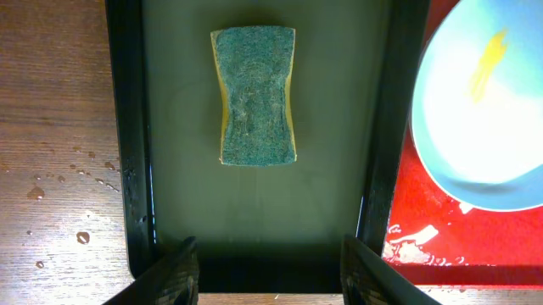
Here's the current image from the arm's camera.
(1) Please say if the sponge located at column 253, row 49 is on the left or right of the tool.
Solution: left
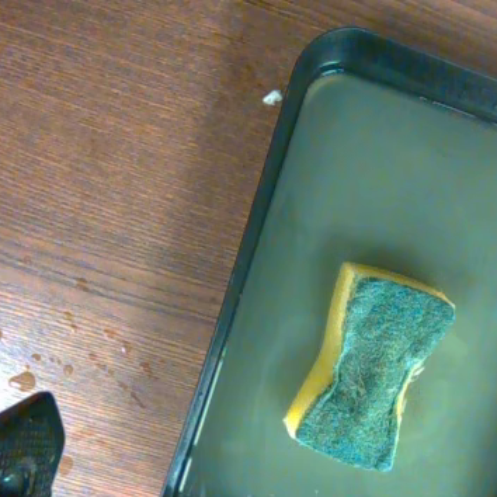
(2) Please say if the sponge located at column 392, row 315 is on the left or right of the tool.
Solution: right
